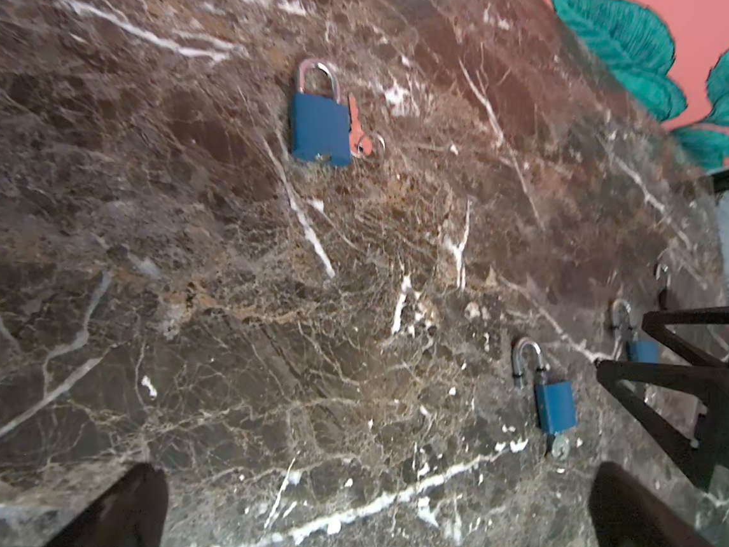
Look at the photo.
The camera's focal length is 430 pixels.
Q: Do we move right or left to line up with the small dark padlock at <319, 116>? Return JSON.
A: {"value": "left"}
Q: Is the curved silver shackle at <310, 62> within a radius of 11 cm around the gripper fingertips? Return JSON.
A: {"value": false}
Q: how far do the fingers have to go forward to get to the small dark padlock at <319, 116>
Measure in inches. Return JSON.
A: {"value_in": 7.9}
